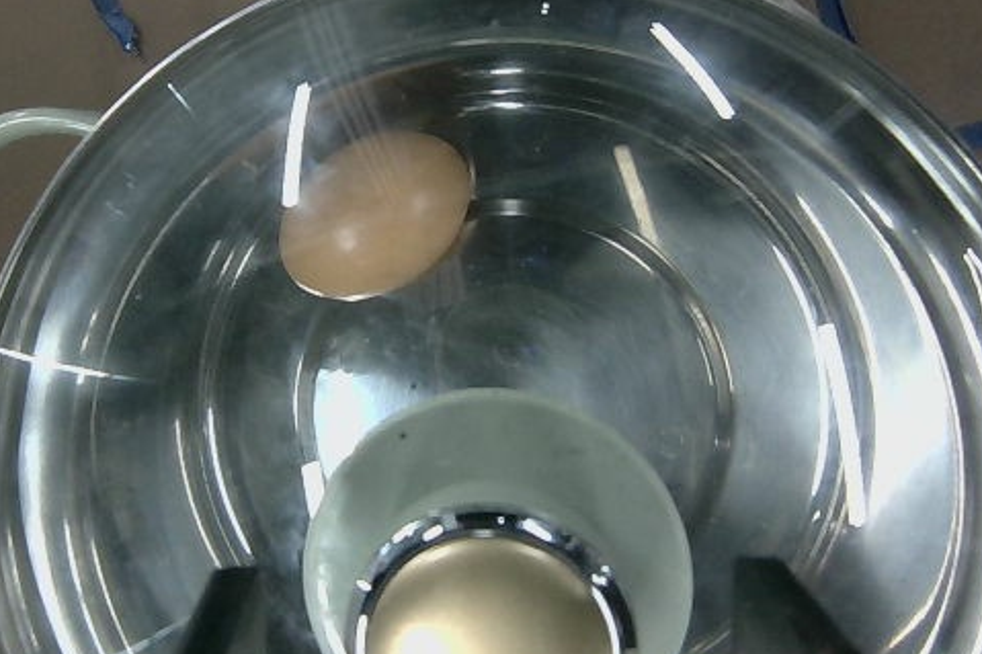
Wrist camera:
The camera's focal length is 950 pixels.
Operator: Please say if the lid at x=693, y=232 is on the left or right of the tool.
A: right B: left
Robot: A
Operator: How far forward of the tool tip is the lid at x=693, y=232, along the tool axis?
A: 11.1 cm B: 5.4 cm
Robot: A
